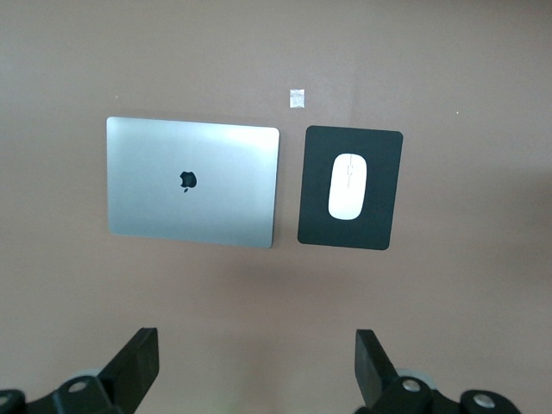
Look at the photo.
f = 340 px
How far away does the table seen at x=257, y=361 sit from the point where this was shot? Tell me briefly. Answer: About 0.654 metres.
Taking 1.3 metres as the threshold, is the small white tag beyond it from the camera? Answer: No
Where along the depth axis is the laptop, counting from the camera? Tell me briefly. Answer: Approximately 0.588 metres.
